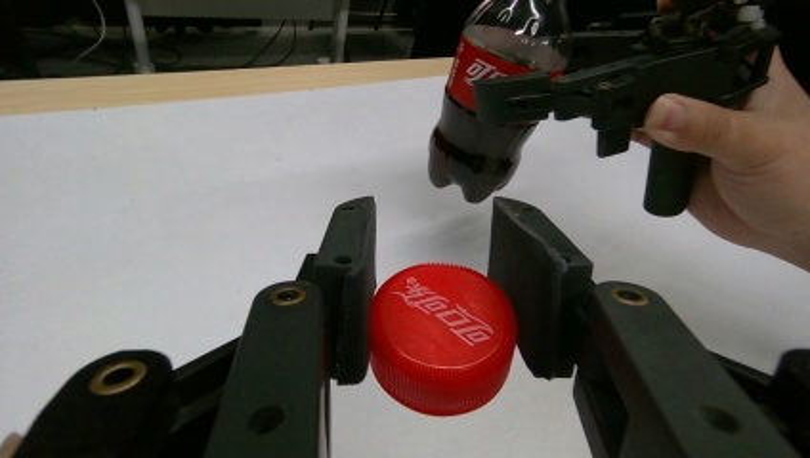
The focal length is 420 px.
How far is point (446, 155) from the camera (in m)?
0.266
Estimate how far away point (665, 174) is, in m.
0.240
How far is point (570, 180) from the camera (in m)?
0.434
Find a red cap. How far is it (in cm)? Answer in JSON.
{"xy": [444, 338], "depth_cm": 8.0}
